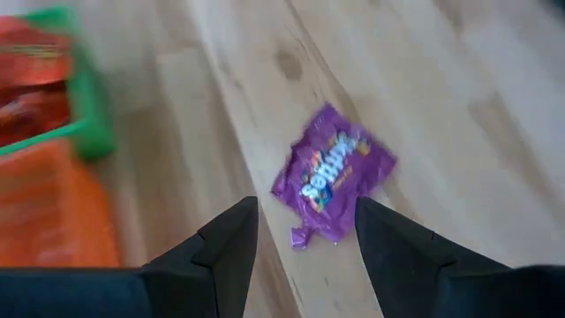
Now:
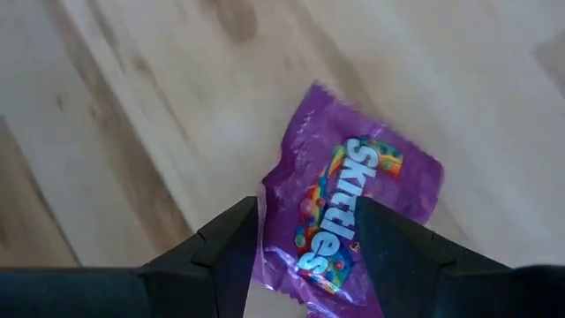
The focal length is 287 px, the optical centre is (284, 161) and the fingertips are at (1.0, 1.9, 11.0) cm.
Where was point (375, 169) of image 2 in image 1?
[352, 148]
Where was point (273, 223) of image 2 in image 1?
[292, 168]
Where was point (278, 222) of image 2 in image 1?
[295, 168]
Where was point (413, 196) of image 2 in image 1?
[373, 167]
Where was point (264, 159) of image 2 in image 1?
[294, 139]
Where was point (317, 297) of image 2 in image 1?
[310, 214]
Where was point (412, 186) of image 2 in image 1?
[375, 162]
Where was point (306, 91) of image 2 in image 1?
[322, 105]
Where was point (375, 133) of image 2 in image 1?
[357, 132]
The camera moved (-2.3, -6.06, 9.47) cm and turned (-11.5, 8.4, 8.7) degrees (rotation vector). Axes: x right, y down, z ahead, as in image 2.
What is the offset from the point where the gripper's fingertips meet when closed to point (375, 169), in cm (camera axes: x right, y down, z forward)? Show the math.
Same point in image 1: (352, 148)
Lens distortion: small
With the camera's turn undone = (352, 148) rotated by (11.5, -8.4, -8.7) degrees = (303, 83)
Disparity in y = 83 − 169 = -86 px
Pixels from centre = 83 − 161 = -78 px
Depth = (focal length × move down − pixels from centre × move ahead) ÷ disparity = (287 × (-6.06) − (-78) × 9.47) ÷ (-86) = (-1739.22 − (-738.66)) ÷ (-86) = -1000.56 ÷ (-86) = 11.6 cm
Right of the camera = (x − centre x) × depth ÷ focal length = (375 − 284) × 11.6 ÷ 287 = 3.7 cm
Down from the camera = (y − centre y) × depth ÷ focal length = (169 − 161) × 11.6 ÷ 287 = 0.3 cm
From the fingertips = (right, down, depth) − fingertips = (3.7, 0.3, 11.6) − (1.0, 1.9, 11.0) = (2.7, -1.6, 0.6) cm
Between the fingers? maybe
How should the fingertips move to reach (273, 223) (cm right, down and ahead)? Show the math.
Same point in image 1: (292, 168)
Lens distortion: small
With the camera's turn undone = (292, 168) rotated by (11.5, -8.4, -8.7) degrees = (246, 112)
Disparity in y = 112 − 223 = -111 px
Pixels from centre = 112 − 161 = -49 px
Depth = (focal length × move down − pixels from centre × move ahead) ÷ disparity = (287 × (-6.06) − (-49) × 9.47) ÷ (-111) = (-1739.22 − (-464.03)) ÷ (-111) = -1275.19 ÷ (-111) = 11.5 cm
Right of the camera = (x − centre x) × depth ÷ focal length = (273 − 284) × 11.5 ÷ 287 = -0.4 cm
Down from the camera = (y − centre y) × depth ÷ focal length = (223 − 161) × 11.5 ÷ 287 = 2.5 cm
From the fingertips = (right, down, depth) − fingertips = (-0.4, 2.5, 11.5) − (1.0, 1.9, 11.0) = (-1.4, 0.6, 0.5) cm
Between the fingers? yes
